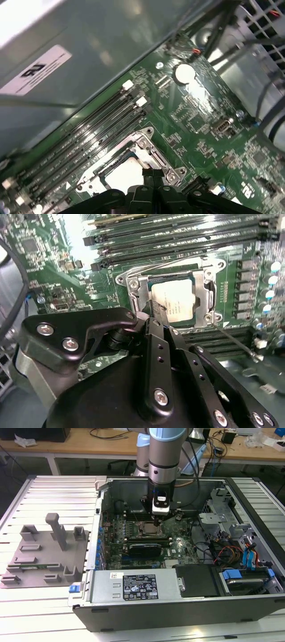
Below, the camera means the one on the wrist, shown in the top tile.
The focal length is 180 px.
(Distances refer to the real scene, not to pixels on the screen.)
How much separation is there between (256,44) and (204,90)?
0.084 metres

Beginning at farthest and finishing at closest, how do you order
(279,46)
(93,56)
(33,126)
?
(279,46), (33,126), (93,56)

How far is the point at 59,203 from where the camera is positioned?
182mm

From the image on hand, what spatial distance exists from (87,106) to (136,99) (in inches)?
2.01

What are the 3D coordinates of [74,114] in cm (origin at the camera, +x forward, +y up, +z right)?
(18.4, -0.5, -7.2)

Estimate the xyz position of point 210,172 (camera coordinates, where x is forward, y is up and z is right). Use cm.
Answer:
(19.2, -6.9, 7.5)

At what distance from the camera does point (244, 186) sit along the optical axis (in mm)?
193

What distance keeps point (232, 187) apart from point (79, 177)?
0.167 metres

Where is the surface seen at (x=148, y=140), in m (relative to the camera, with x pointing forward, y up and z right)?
(0.184, -0.032, 0.006)

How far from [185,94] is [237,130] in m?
0.070

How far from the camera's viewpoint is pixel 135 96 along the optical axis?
0.557 ft

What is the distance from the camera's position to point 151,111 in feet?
0.616

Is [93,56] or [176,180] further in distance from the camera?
[176,180]

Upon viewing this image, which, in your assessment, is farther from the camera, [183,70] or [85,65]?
[183,70]

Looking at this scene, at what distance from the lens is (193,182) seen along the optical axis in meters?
0.189

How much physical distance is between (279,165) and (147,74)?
0.178m

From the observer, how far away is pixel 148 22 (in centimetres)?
11.8

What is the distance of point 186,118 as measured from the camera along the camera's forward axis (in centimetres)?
19.0

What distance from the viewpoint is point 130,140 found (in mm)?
185

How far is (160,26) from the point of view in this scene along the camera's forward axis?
5.69 inches

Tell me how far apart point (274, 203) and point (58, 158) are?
0.241 metres

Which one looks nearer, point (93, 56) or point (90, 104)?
point (93, 56)

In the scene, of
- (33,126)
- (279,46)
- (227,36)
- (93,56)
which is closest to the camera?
(93,56)
